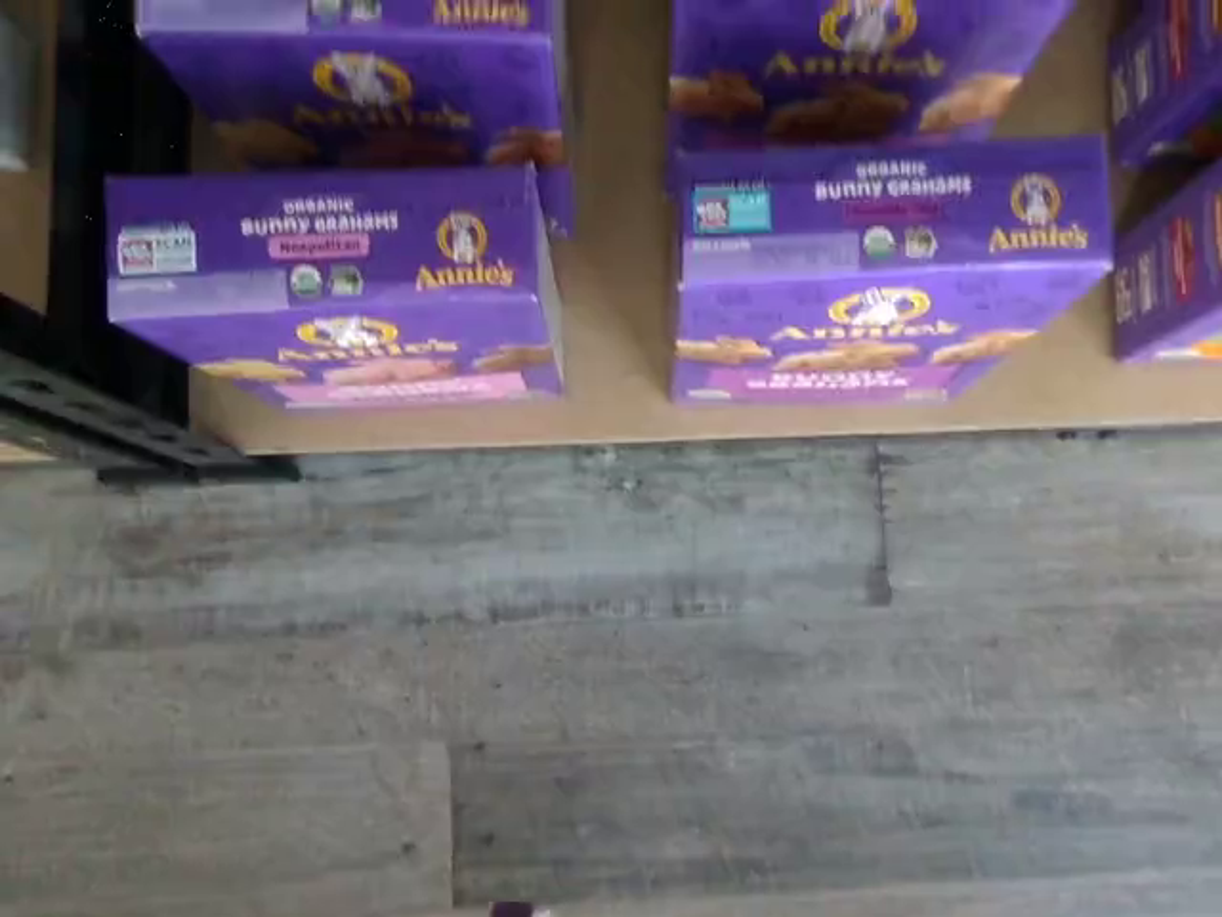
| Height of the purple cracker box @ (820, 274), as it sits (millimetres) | 201 |
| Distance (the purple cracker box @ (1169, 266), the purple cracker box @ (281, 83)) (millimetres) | 374 |
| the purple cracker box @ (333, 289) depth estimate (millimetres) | 368 |
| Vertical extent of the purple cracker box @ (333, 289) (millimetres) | 203 |
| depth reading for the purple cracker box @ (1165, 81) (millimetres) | 518 |
